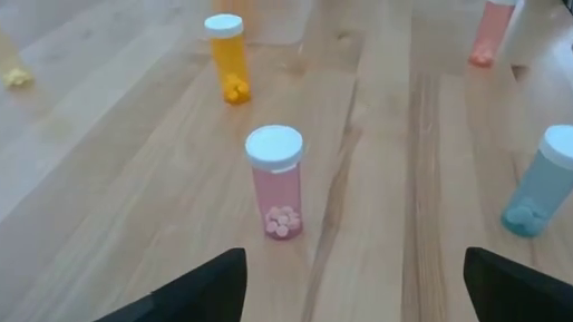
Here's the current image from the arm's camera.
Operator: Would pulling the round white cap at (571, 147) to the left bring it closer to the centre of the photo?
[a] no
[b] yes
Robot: b
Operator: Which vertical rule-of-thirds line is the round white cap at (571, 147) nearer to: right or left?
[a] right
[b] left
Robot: a
